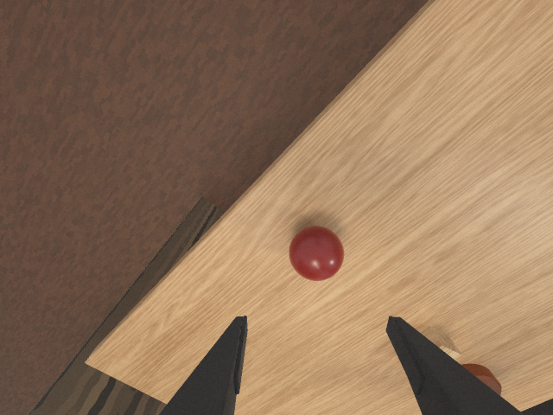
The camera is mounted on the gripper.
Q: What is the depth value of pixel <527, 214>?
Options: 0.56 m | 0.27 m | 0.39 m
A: 0.27 m
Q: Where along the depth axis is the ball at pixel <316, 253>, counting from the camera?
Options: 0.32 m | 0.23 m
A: 0.23 m
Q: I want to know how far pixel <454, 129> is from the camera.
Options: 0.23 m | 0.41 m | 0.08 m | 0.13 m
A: 0.23 m
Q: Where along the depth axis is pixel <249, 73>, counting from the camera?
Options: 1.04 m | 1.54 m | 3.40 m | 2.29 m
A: 1.04 m
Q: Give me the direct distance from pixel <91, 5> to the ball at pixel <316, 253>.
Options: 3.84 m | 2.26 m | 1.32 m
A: 1.32 m
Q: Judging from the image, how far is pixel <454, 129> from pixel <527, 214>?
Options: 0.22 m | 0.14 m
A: 0.14 m
